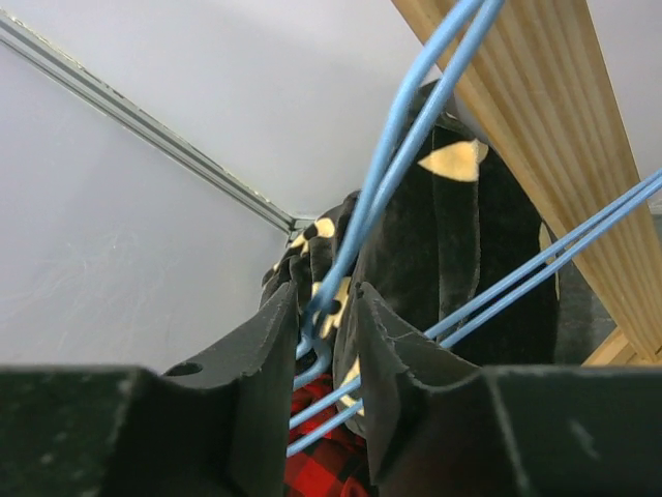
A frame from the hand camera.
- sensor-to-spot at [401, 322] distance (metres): 0.105
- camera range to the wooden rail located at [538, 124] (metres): 0.148
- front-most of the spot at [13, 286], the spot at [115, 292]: spot at [13, 286]
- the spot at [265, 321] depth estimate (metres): 0.104
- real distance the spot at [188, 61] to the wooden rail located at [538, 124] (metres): 0.491
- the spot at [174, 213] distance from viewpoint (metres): 0.762
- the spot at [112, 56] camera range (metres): 0.568
